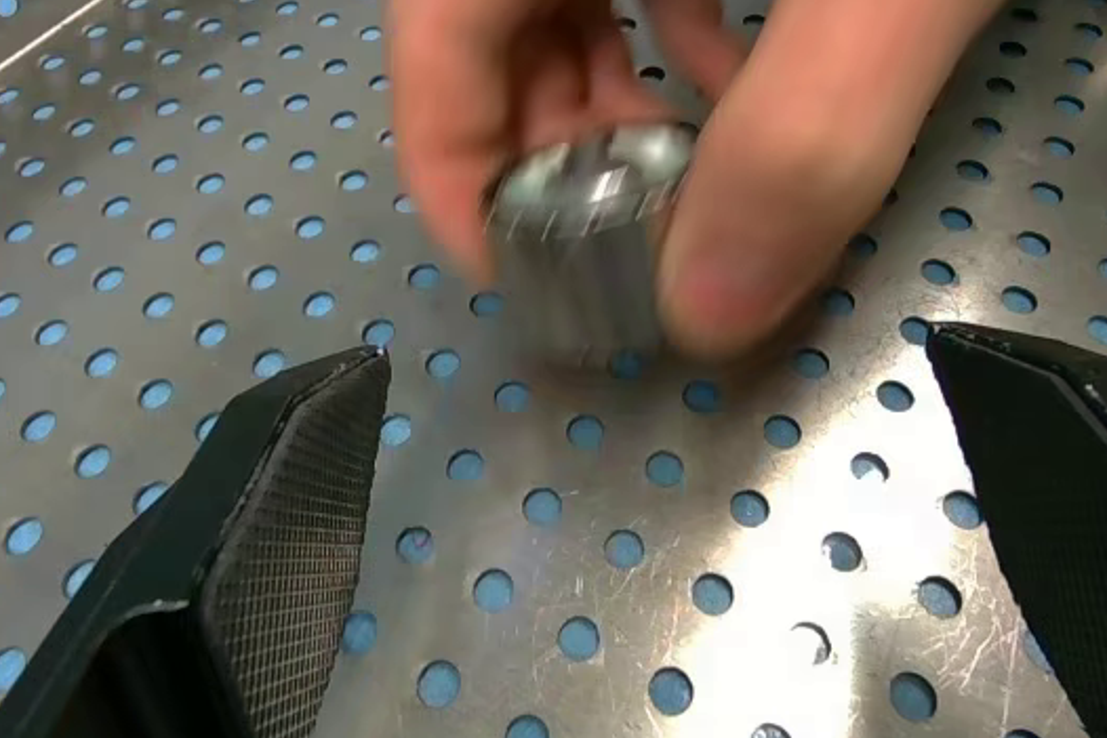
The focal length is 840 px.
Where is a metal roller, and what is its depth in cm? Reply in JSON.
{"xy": [592, 234], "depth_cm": 13.2}
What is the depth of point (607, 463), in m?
0.163
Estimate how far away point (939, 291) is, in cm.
18.3
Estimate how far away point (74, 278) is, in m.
0.200
